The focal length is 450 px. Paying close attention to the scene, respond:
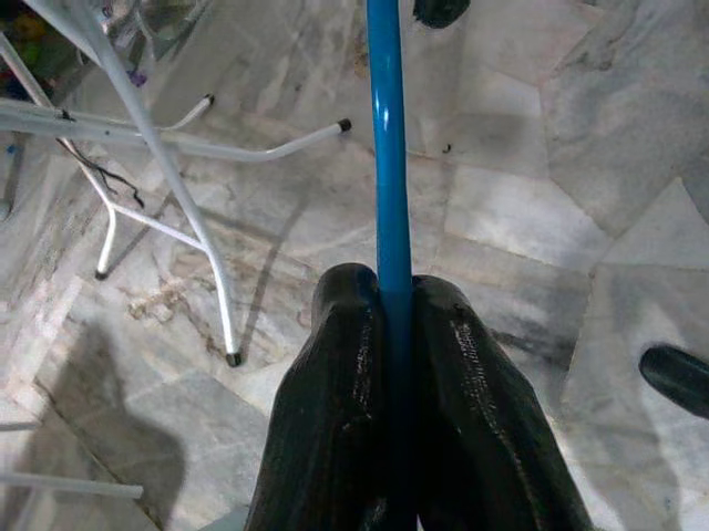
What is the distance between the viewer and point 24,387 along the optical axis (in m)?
1.197

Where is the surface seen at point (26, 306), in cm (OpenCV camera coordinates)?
(-97.5, 12.5, 131.4)

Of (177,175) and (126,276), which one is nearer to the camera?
(177,175)

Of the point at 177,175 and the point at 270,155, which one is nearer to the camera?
the point at 177,175

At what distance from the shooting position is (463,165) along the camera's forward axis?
35.16 inches

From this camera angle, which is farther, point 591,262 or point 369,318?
point 591,262

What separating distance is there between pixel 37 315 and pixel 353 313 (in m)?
1.524

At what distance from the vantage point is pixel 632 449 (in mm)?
641

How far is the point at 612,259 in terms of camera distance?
29.05 inches

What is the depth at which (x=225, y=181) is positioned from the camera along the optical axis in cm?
114.9

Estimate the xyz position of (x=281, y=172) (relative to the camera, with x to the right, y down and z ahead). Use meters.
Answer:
(-0.184, -0.223, 1.081)

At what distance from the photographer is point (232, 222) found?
43.01 inches

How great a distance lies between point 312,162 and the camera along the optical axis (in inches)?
41.43

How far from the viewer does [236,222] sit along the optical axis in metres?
1.087

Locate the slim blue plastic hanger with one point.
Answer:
(386, 166)

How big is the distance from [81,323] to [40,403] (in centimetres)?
21.9

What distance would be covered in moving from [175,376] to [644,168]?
1.020 m

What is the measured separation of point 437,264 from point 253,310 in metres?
0.412
